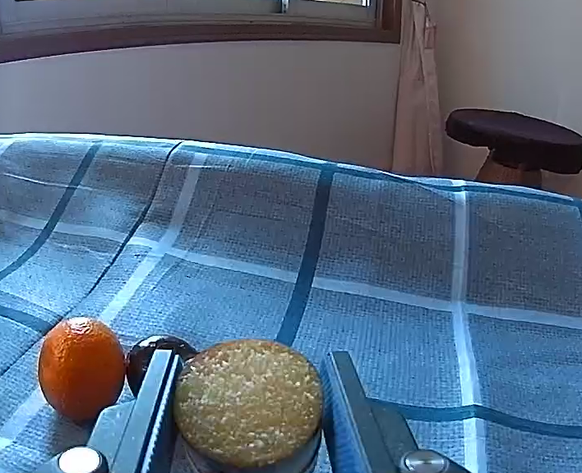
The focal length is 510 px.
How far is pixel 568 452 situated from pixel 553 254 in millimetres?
162

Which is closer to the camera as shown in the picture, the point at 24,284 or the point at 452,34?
the point at 24,284

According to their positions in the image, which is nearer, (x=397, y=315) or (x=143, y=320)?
(x=143, y=320)

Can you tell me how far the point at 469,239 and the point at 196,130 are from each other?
1.32 m

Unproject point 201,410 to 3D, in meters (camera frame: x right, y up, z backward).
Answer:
(-0.018, -0.037, -0.101)

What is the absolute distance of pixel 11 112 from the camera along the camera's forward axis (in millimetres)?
1080

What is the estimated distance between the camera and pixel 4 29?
1027 mm

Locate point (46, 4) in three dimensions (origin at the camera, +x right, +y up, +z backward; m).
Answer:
(-0.619, 0.604, -1.092)

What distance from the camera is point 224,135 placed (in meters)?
1.64

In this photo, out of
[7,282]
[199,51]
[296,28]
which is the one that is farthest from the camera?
[296,28]

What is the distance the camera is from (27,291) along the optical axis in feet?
0.99

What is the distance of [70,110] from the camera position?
1.20 m

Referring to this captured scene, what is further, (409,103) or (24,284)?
(409,103)

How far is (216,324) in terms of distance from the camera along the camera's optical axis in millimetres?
285

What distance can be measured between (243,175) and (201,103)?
1.22 meters

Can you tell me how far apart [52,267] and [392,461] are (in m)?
0.32

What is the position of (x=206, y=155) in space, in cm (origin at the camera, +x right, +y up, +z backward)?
(-6.8, 6.6, -40.3)

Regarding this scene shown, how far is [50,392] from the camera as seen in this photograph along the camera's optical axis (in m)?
0.20

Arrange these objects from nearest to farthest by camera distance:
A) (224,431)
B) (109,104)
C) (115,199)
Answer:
(224,431) → (115,199) → (109,104)

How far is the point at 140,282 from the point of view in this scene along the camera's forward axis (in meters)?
0.31

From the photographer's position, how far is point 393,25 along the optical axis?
217.1 centimetres

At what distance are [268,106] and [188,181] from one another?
1.42 metres

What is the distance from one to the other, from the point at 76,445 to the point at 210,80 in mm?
1460
